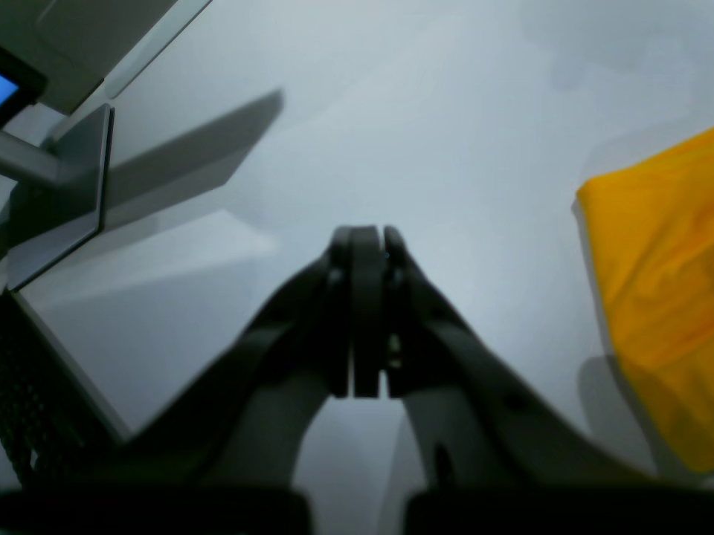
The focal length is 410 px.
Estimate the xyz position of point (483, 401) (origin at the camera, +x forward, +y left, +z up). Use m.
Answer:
(0.062, -0.020, -0.021)

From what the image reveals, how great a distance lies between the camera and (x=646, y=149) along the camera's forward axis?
0.222 metres

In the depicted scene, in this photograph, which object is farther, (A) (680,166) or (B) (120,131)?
(B) (120,131)

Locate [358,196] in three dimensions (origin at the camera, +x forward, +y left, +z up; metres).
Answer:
(0.331, -0.002, 0.058)

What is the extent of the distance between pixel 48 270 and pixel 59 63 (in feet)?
1.037

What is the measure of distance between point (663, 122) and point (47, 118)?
0.930 meters

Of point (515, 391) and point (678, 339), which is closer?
point (515, 391)

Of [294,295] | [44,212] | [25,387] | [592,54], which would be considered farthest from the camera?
[44,212]

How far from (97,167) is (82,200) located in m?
0.049

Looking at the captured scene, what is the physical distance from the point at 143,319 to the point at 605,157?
44.5cm

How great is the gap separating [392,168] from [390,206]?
0.033 m

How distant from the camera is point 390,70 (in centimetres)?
34.6

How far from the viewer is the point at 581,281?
225 mm

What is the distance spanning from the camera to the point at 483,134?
0.282 m

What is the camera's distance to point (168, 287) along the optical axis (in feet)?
1.412

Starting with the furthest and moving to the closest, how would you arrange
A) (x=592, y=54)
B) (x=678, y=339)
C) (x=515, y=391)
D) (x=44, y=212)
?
(x=44, y=212)
(x=592, y=54)
(x=678, y=339)
(x=515, y=391)

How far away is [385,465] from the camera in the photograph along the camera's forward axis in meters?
0.267

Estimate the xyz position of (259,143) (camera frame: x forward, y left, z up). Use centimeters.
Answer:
(41.8, 9.9, 12.7)

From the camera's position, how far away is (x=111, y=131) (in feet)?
1.960

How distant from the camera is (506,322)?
0.796 feet

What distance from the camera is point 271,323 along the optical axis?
0.267ft

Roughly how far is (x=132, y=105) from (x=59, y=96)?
183 mm
